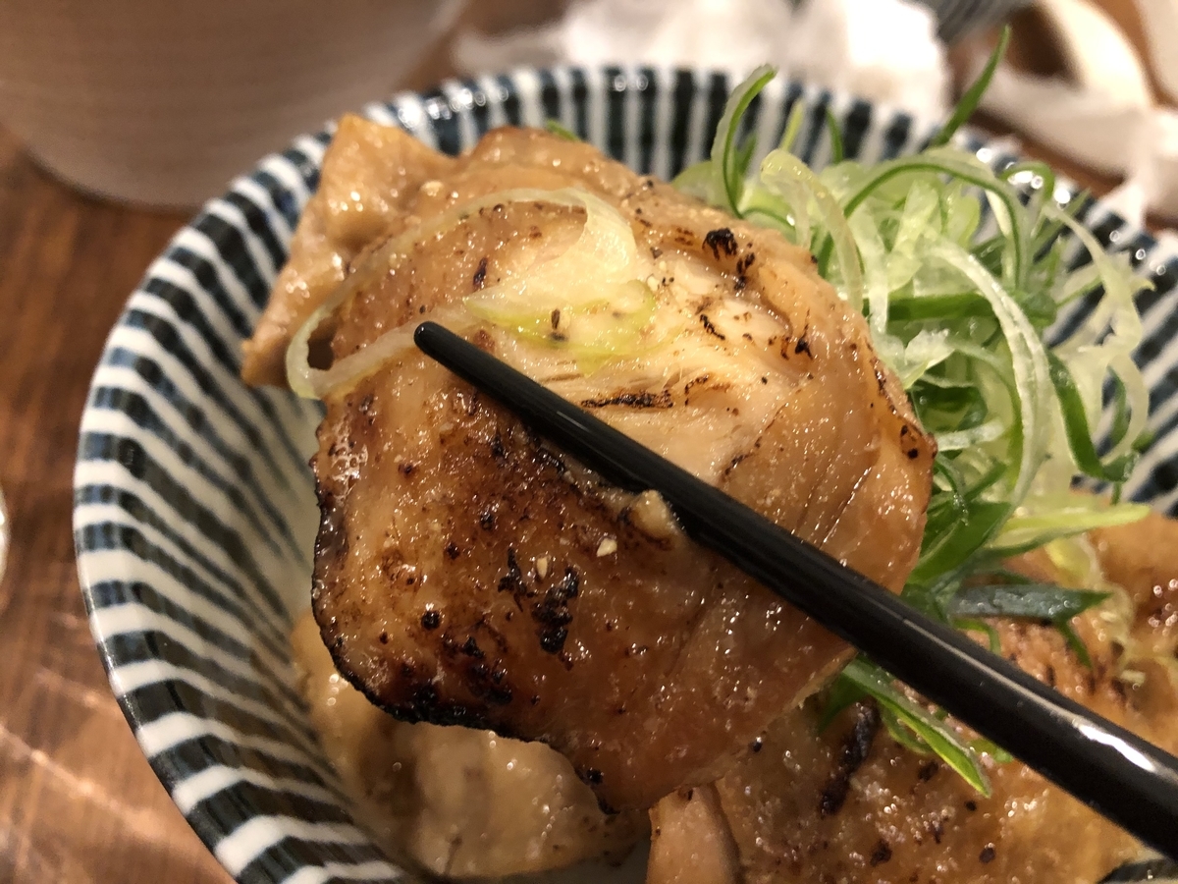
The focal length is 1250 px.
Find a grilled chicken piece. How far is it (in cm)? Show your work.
Location: (571, 549)
Endpoints: (501, 733), (713, 210)
Span in the image = √((713 − 501)² + (733 − 210)²) = 564 px
Physical span ≈ 4.8 cm
Distance from the camera = focal length × physical span ÷ span in the image = 1250 × 4.8 ÷ 564 = 10.6 cm
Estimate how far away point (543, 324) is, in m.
0.111
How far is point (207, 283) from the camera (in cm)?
14.4
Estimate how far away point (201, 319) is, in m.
0.142
